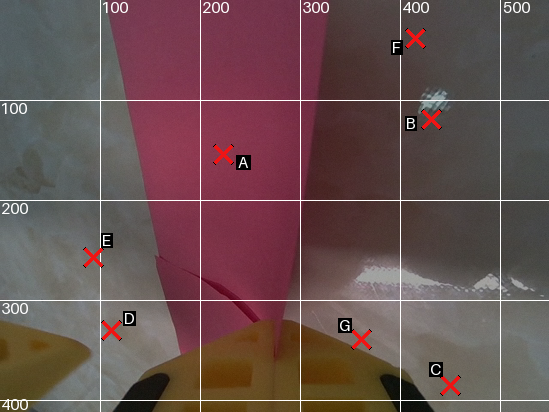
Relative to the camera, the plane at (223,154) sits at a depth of 12.6 cm.
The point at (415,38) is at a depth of 8.1 cm.
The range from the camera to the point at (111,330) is 22.7 cm.
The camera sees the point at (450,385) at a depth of 10.7 cm.
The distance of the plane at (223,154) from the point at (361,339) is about 8.4 cm.
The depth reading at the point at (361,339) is 12.0 cm.
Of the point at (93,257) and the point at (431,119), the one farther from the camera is the point at (93,257).
